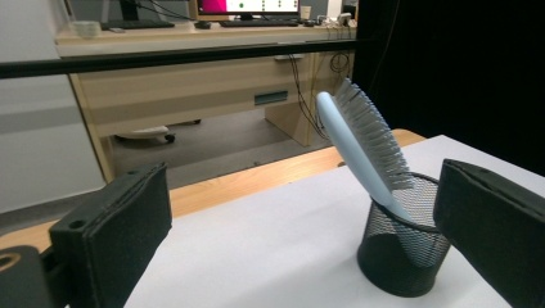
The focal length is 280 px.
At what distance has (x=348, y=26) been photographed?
1.595 m

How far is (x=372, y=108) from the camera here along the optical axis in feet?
0.692

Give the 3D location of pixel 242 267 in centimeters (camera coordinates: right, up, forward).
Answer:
(-3.4, -12.6, 30.9)

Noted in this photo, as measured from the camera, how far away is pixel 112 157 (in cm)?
163.3

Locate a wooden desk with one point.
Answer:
(193, 82)

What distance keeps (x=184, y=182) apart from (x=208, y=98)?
469mm

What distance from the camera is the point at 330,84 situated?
5.663ft

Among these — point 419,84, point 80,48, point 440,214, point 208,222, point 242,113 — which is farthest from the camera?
point 242,113

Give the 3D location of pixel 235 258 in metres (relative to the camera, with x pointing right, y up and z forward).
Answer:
(-0.043, -0.120, 0.320)

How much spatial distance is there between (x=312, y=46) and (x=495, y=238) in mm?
1226

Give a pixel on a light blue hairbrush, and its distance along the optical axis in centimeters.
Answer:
[360,148], 20.7 centimeters

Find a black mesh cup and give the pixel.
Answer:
[401, 241]

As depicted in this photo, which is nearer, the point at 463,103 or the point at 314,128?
the point at 463,103

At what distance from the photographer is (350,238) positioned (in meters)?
0.349

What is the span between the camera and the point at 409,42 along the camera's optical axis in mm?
1362

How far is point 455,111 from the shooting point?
4.298 feet

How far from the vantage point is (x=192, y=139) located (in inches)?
76.02

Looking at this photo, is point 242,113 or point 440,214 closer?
point 440,214

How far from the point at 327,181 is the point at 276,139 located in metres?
1.498

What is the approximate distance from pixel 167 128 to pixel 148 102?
63.6 cm
